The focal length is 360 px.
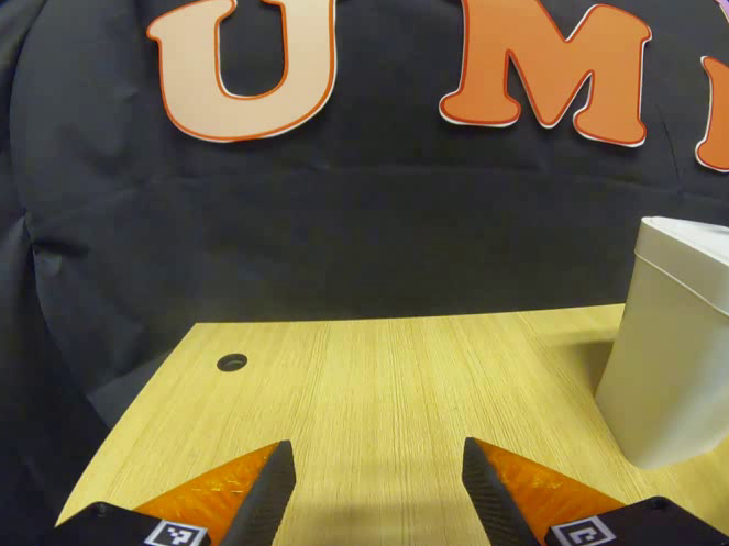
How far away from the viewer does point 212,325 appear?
0.611 m

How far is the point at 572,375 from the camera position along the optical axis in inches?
17.21

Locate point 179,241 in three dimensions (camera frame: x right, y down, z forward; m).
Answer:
(-0.304, -0.064, 0.522)

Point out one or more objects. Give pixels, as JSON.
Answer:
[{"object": "garbage bin", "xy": [692, 366]}]

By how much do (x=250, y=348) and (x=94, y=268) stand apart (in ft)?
1.071

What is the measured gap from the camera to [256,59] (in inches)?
15.21

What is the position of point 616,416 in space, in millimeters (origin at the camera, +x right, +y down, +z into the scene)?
(314, 198, 320)

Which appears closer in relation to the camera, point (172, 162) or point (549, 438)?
point (549, 438)

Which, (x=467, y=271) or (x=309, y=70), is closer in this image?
(x=309, y=70)

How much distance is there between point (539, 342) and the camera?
1.706ft

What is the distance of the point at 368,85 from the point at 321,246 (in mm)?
279

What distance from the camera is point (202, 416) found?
0.409 m

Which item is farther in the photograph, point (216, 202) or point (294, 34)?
point (216, 202)

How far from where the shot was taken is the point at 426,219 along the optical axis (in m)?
0.508

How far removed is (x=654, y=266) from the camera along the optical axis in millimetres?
267

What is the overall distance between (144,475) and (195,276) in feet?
1.225

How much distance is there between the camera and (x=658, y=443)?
9.28 inches

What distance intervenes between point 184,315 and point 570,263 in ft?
2.315
